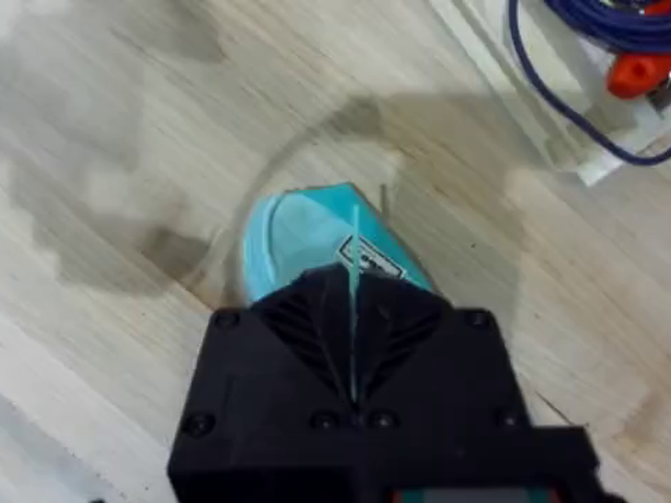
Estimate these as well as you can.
Could you estimate how far point [587, 94] is from the camera? Reply in plain English.
Answer: In camera coordinates, point [587, 94] has a depth of 0.24 meters.
Could you estimate how far point [85, 197] is from the camera? Reply in plain English.
Answer: In camera coordinates, point [85, 197] has a depth of 0.31 meters.
Could you estimate how far point [248, 81] is from the camera? Reply in plain English.
Answer: In camera coordinates, point [248, 81] has a depth of 0.28 meters.
